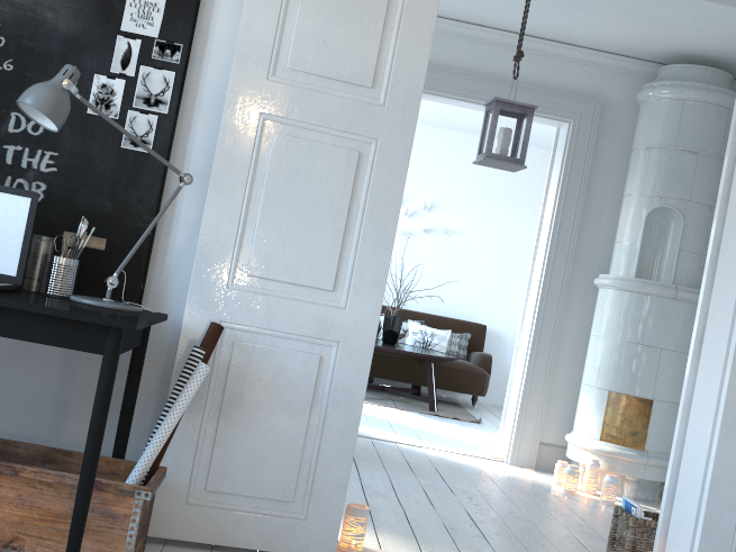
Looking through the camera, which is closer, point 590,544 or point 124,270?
point 124,270

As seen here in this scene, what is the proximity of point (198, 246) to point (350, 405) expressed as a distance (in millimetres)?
756

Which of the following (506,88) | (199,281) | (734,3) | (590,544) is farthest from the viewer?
(506,88)

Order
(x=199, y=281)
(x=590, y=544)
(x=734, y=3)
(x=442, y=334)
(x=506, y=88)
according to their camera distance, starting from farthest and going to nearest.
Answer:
(x=442, y=334), (x=506, y=88), (x=590, y=544), (x=734, y=3), (x=199, y=281)

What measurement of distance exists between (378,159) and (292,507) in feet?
4.07

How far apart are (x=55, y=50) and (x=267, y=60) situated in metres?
0.74

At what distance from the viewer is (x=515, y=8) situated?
605 cm

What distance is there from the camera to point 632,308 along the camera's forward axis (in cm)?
615

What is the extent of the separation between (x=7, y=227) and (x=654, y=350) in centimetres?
419

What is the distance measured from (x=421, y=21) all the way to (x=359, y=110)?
1.28 ft

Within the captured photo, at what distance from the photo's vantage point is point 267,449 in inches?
134

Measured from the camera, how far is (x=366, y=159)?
3.46 metres

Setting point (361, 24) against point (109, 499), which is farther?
point (361, 24)

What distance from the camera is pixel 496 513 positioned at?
493 cm

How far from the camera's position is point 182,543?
340cm

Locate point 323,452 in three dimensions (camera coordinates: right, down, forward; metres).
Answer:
(-0.16, 0.61, 3.45)

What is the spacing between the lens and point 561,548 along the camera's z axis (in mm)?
4427

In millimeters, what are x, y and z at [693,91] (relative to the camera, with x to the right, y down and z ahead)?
(2014, -1139, 6141)

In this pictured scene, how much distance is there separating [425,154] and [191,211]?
7.30 metres

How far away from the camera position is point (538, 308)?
6.63m

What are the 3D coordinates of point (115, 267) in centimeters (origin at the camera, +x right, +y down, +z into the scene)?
(-87, -3, 343)

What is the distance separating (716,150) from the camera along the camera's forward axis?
6.19m

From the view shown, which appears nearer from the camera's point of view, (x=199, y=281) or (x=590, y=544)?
(x=199, y=281)
